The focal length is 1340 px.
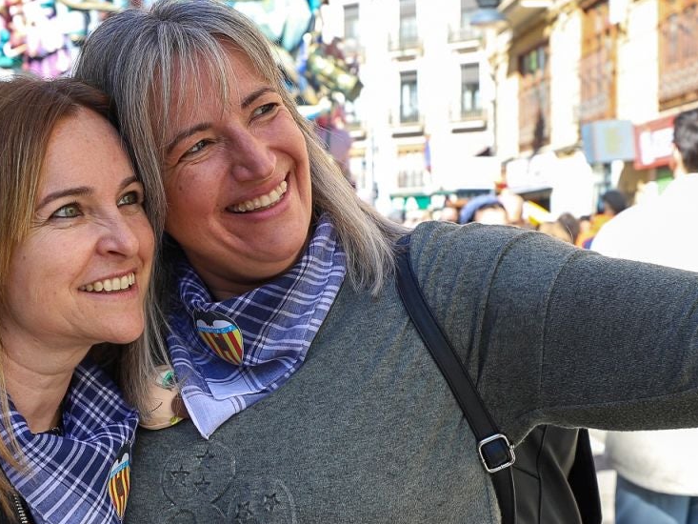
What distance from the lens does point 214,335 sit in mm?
1940

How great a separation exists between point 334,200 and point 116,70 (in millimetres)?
397

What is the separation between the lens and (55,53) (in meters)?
22.0

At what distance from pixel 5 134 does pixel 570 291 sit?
80 centimetres

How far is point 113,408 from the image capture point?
1.94 m

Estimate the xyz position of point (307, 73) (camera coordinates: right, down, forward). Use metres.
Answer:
(-0.66, -2.91, 20.71)

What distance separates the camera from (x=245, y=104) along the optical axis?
2.05 m

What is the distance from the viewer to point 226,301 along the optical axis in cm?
202

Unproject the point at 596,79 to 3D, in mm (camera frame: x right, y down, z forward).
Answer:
(4016, -2973, 22113)

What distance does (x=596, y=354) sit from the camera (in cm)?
172

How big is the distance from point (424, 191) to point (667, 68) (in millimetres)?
27316

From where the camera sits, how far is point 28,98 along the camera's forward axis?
190 centimetres

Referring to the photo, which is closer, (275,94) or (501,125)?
(275,94)

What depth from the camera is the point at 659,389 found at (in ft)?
5.46

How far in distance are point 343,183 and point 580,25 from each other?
2185cm

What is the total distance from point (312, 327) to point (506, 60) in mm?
27892

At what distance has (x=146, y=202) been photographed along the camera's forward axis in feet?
6.76

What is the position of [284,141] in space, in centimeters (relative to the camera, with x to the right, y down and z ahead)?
(-10, -19, 206)

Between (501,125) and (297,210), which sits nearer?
(297,210)

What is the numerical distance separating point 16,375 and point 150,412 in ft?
0.66

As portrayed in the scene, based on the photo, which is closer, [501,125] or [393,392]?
[393,392]
